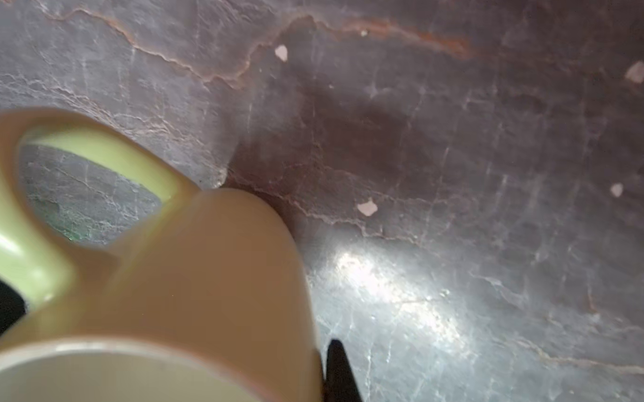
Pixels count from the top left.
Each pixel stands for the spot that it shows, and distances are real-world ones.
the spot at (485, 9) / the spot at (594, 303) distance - 12.9 cm.
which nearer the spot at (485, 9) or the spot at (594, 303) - The spot at (485, 9).
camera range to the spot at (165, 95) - 15.5 cm.
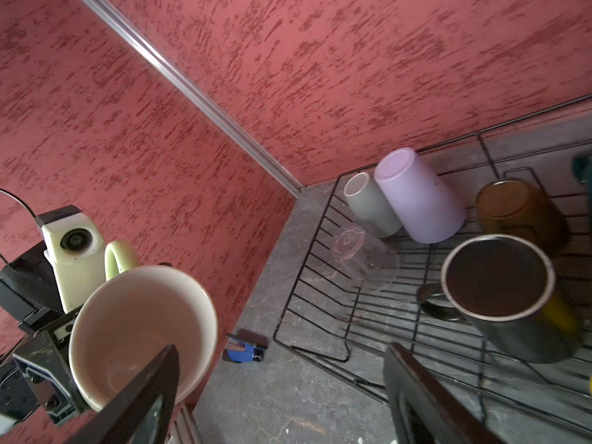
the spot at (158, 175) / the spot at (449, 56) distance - 70.4 cm.
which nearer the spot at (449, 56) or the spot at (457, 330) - The spot at (457, 330).
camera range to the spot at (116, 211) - 61.9 cm.
